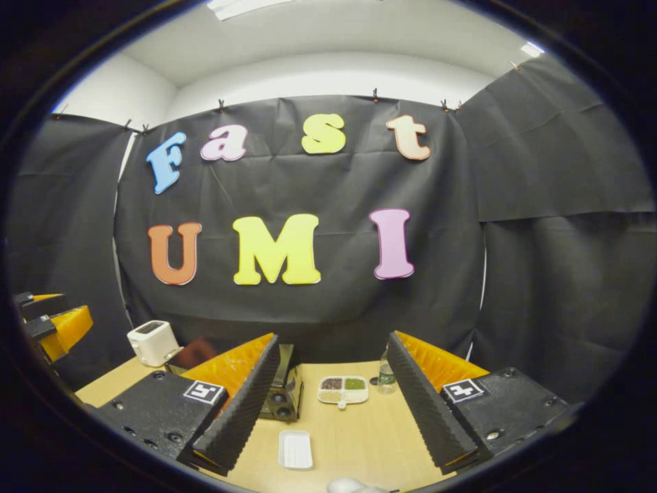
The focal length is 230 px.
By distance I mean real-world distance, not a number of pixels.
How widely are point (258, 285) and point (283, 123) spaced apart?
751 mm

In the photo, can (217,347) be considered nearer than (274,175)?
Yes

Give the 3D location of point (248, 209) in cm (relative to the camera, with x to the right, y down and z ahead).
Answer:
(-29.8, -15.7, 77.0)

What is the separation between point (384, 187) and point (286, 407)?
2.742 feet

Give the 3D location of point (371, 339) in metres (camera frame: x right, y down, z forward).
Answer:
(0.162, 0.392, 0.747)

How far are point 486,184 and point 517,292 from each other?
1.570 feet

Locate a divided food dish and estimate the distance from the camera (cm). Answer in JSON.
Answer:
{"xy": [343, 389], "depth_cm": 53.8}

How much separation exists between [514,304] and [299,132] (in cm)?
110.9

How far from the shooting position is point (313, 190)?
77.4cm

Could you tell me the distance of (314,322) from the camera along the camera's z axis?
2.446ft

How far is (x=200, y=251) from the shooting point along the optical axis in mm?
741

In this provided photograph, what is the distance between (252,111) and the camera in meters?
0.794

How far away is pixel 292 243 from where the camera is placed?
76.5cm

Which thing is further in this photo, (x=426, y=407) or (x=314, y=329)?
(x=314, y=329)

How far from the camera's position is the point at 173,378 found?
0.210 ft

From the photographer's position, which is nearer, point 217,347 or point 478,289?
point 217,347

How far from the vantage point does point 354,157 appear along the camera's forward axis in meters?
0.778

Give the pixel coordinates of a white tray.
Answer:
[295,449]

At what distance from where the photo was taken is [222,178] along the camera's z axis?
0.776 m
